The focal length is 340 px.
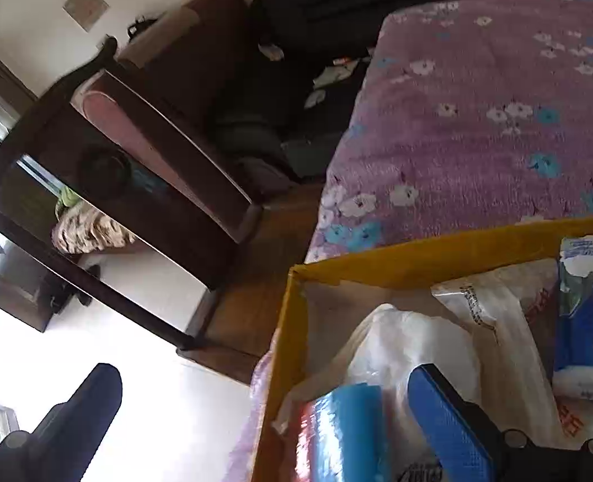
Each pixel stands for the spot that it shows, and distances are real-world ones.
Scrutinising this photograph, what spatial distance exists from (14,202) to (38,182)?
0.902ft

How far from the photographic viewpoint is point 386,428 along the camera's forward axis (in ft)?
0.346

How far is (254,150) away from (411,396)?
3.739ft

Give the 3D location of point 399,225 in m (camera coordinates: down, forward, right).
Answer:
(-0.011, 0.214, 0.067)

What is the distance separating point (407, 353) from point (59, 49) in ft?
9.228

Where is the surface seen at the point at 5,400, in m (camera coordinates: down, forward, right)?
(1.311, 1.832, -2.441)

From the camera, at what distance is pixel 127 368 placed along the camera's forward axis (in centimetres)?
141.2

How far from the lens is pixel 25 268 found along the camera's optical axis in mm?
2103

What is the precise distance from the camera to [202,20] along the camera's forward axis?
3.687 feet

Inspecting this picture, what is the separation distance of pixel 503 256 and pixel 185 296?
1.489 m

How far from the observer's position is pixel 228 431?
986mm

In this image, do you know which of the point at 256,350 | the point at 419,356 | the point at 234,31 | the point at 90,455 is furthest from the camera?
the point at 234,31

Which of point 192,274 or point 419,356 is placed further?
point 192,274

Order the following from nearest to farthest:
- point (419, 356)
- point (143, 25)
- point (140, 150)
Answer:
point (419, 356) → point (140, 150) → point (143, 25)

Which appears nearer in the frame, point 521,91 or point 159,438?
point 521,91

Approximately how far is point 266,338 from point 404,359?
0.462 meters

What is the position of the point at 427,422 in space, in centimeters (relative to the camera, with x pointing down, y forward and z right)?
(5.4, 8.8, 4.2)

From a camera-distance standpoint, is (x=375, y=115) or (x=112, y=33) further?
(x=112, y=33)

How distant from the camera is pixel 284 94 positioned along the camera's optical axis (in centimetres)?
113.6

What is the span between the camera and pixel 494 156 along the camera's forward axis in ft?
0.692

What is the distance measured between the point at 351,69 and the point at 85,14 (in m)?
1.773

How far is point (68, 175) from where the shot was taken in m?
0.476

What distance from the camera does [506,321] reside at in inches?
4.81
